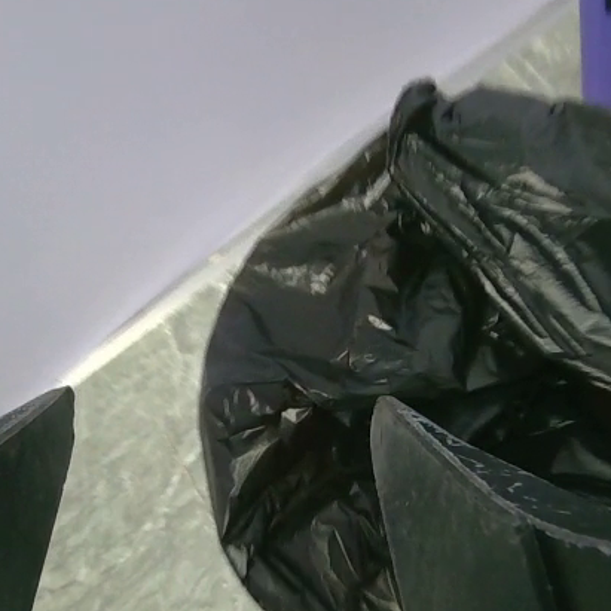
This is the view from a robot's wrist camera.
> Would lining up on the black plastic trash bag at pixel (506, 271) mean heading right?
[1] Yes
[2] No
[1]
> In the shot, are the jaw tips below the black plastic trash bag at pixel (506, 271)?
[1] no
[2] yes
[2]
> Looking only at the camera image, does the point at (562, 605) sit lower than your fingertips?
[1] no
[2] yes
[2]
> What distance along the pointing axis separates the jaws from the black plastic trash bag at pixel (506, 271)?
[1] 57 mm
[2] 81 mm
[2]
